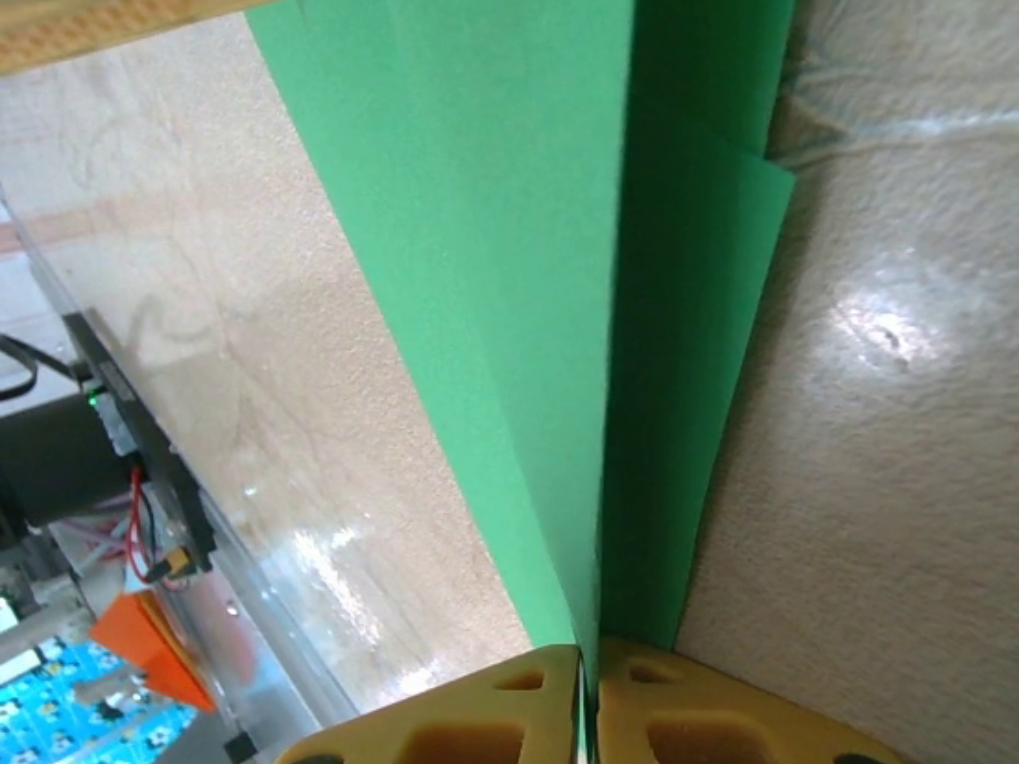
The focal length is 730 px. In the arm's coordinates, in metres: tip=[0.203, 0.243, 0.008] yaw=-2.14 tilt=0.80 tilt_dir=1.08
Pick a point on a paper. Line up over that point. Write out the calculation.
Paper: at (538, 250)
Going straight down, the gripper lands at: (611, 657)
Offset right in the picture ≈ -0.007 m
Offset up in the picture ≈ 0.054 m
Picture right, in the arm's axes = (cos(yaw), sin(yaw)) = (cos(-2.14), sin(-2.14)) = (-0.539, -0.842)
Picture up, in the arm's axes = (-sin(yaw), cos(yaw)) = (0.842, -0.539)
Move = offset right × picture right + offset up × picture up = -0.007 × (-0.539, -0.842) + 0.054 × (0.842, -0.539) = (0.049, -0.023) m
Goal = tip + move = (0.203, 0.243) + (0.049, -0.023) = (0.252, 0.220) m
Distance to move = √(0.049² + (-0.023)²) = 0.054 m
Lined up before moving (within 0.02 m)? 0.054 ≥ 0.02, so no
